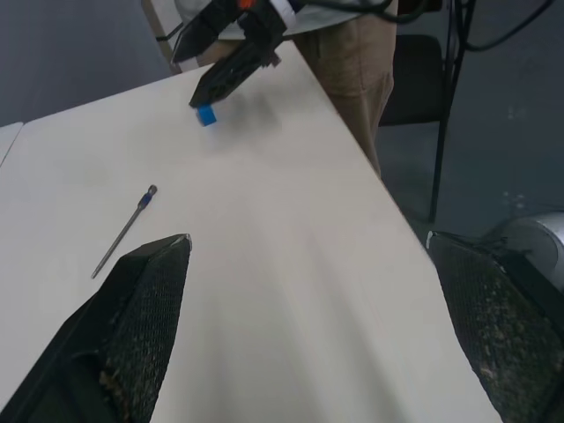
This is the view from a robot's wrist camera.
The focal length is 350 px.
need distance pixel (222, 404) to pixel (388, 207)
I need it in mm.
roughly 169mm
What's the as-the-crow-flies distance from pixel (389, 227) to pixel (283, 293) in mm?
roughly 87mm
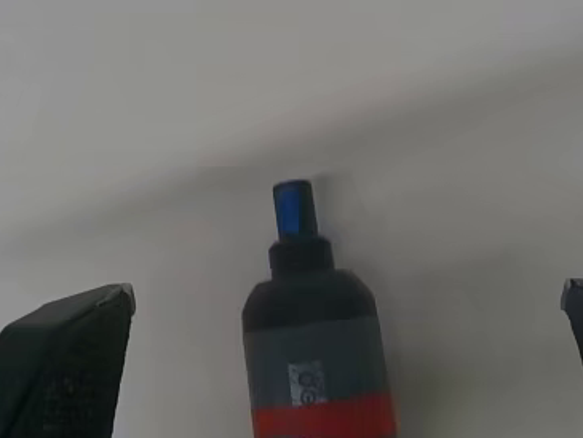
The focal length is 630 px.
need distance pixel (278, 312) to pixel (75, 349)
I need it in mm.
roughly 74mm
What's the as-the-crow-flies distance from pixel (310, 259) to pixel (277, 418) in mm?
roughly 39mm
